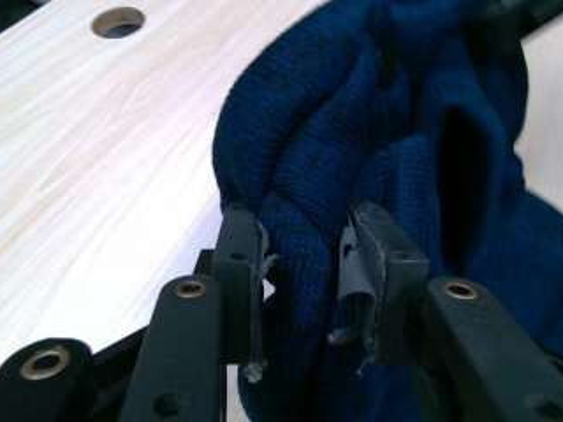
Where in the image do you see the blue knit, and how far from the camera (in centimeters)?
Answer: (389, 115), 12.3 cm
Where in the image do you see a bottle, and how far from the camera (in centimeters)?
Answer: The camera can't see the bottle from here.
